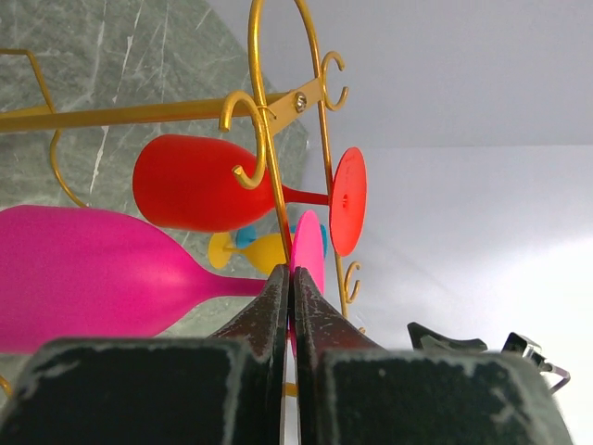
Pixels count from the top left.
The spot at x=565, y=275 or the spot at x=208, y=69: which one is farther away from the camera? the spot at x=565, y=275
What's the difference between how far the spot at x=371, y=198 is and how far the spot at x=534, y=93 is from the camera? approximately 30.6 cm
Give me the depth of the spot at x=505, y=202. approximately 84.0 cm
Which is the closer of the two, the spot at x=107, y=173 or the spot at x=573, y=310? the spot at x=107, y=173
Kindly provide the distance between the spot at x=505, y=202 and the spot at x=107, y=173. approximately 82.4 cm
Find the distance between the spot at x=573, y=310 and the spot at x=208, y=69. approximately 86.2 cm
